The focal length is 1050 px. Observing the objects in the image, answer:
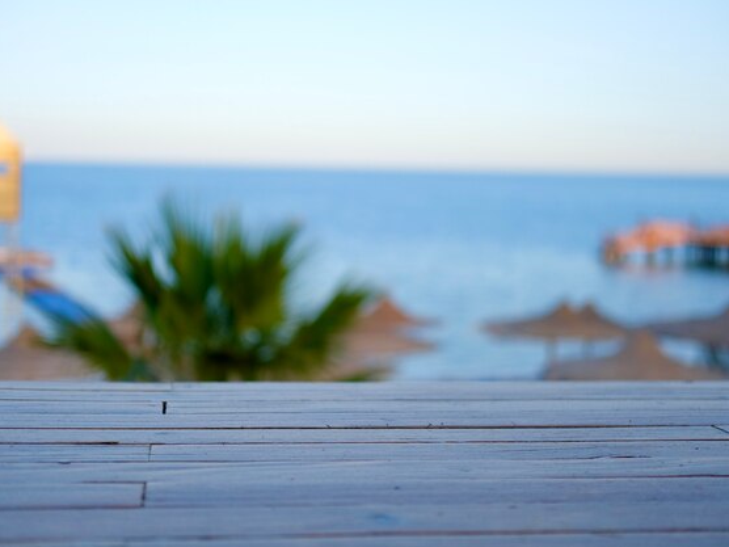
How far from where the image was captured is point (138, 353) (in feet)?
18.9

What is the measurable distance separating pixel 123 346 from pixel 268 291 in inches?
32.1

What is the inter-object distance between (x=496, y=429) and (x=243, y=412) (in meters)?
0.56

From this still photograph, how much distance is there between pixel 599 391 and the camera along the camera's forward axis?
8.87 ft

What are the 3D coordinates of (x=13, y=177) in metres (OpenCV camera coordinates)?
(-4.36, -1.19, 13.01)

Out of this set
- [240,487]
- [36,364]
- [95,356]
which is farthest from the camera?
[36,364]

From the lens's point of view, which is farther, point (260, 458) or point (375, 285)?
point (375, 285)

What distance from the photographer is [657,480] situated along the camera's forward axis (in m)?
1.85

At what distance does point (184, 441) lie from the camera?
2041 mm

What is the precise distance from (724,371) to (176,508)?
11103 mm

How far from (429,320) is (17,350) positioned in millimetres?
6392

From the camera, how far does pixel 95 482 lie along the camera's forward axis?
1.75 meters

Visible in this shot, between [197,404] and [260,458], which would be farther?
[197,404]

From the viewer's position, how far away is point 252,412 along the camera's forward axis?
91.1 inches

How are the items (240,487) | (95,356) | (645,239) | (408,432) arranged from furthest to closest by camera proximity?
(645,239)
(95,356)
(408,432)
(240,487)

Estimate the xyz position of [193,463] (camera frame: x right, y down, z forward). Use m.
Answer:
(-0.31, 0.34, 1.88)

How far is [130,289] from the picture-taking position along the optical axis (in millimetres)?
5736

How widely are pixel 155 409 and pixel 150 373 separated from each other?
10.5 feet

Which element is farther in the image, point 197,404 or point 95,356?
point 95,356

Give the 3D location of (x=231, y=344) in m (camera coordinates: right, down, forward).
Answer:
(-0.71, 0.38, 5.60)

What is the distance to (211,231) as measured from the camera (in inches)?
225

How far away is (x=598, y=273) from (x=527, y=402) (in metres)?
37.7

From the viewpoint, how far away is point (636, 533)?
1.56m
